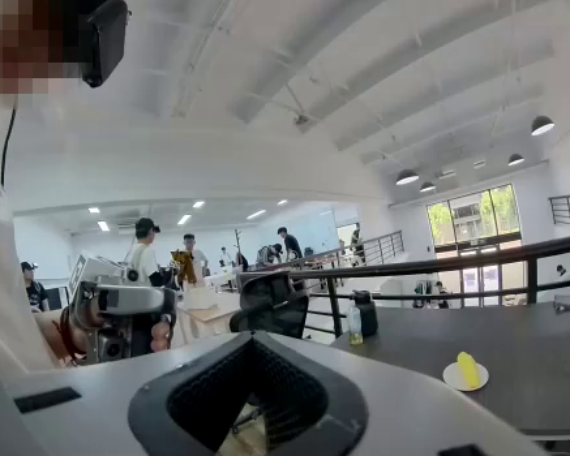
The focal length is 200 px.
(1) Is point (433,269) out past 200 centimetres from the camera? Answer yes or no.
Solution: no
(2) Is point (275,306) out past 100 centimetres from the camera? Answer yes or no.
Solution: no
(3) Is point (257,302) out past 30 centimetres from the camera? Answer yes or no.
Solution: yes
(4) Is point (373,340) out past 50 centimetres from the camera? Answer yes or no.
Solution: yes
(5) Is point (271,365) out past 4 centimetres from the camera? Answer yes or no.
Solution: yes
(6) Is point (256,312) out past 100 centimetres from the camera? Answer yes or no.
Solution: no
